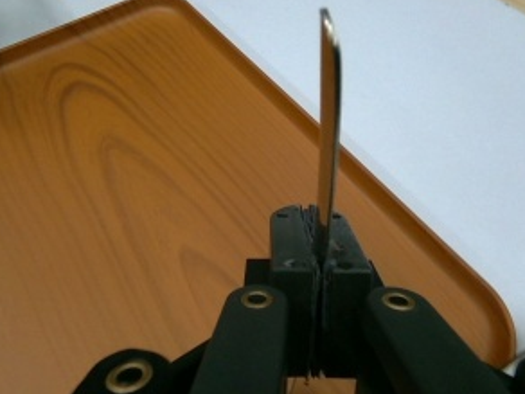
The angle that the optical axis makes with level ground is 58 deg.
